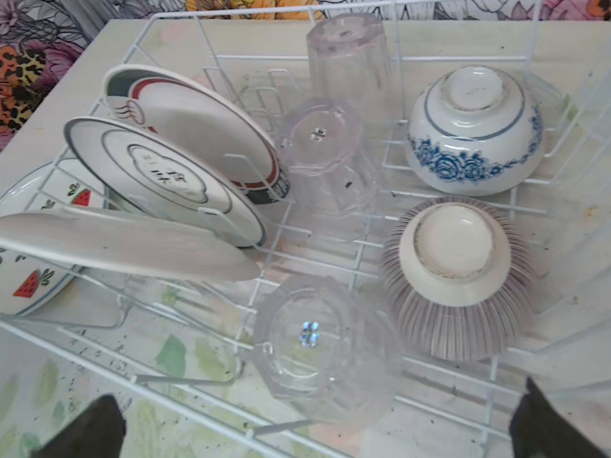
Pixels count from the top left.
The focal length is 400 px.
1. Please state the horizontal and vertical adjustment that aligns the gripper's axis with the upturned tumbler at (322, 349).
0.2in to the right, 3.2in down
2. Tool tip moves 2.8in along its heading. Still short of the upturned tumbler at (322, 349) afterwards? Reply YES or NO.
YES
